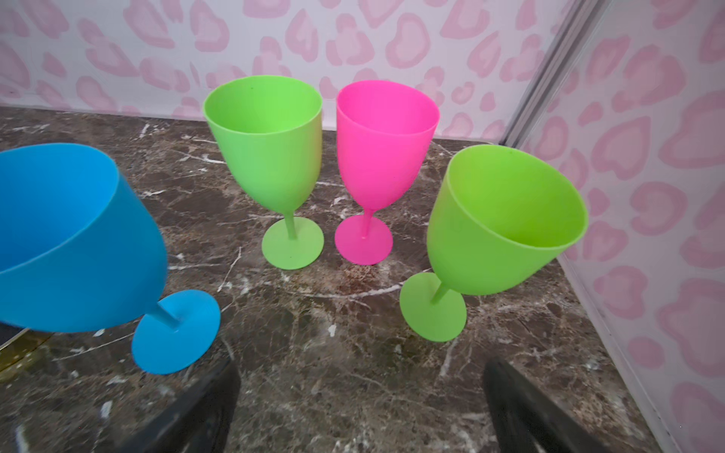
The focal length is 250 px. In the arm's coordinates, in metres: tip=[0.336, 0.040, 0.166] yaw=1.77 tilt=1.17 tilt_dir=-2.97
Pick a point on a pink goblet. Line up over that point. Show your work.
Pink goblet: at (389, 117)
Going straight down, the gripper lands at: (346, 419)
Gap right in the image ≈ 0.031 m
Gap up in the image ≈ 0.207 m
Image right, in the arm's axes = (cos(yaw), sin(yaw)) = (cos(1.77), sin(1.77)) = (-0.198, 0.980)
Image up, in the arm's axes = (-sin(yaw), cos(yaw)) = (-0.980, -0.198)
Move = gap right × image right + gap up × image up = 0.031 × (-0.198, 0.980) + 0.207 × (-0.980, -0.198) = (-0.209, -0.011) m
New position = tip + move = (0.336, 0.040) + (-0.209, -0.011) = (0.127, 0.029) m
Distance to move = √((-0.209)² + (-0.011)²) = 0.209 m
Lined up before the move (within 0.02 m)? 0.209 ≥ 0.02, so no
